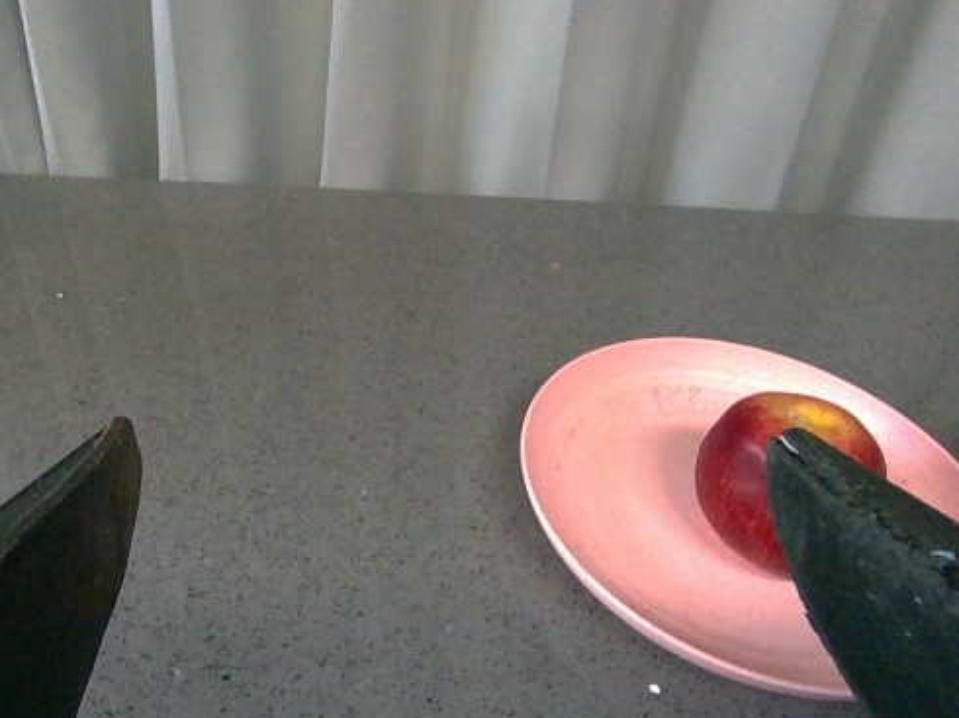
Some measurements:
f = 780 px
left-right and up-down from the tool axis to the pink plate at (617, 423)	Right 134 millimeters / down 228 millimeters.
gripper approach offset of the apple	189 millimeters.
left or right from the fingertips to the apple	Right.
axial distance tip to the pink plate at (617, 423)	278 millimeters.
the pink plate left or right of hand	Right.
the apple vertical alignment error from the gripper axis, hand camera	Down 185 millimeters.
